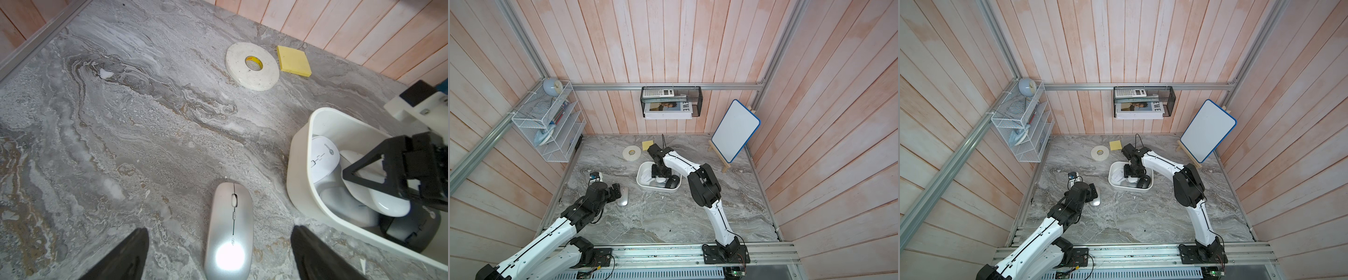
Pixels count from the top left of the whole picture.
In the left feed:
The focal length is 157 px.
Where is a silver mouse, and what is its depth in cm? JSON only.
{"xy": [230, 230], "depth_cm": 18.2}
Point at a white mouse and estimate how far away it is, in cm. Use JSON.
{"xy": [378, 198], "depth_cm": 20.7}
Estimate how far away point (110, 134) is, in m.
0.221
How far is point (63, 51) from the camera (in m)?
0.255
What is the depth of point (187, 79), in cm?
29.0
